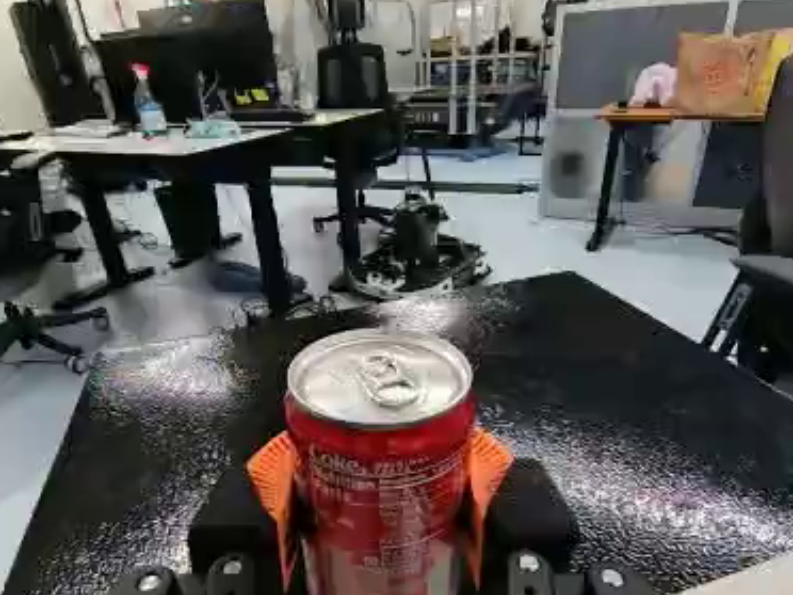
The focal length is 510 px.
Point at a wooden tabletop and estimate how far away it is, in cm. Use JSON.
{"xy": [640, 114], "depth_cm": 249.6}
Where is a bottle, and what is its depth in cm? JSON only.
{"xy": [146, 101], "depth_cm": 182.1}
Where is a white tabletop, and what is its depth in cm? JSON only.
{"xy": [180, 143], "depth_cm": 159.6}
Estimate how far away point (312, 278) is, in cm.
271.5
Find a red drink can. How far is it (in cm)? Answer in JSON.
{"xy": [386, 508], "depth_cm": 14.7}
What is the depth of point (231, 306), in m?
2.44
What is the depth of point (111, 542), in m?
0.25
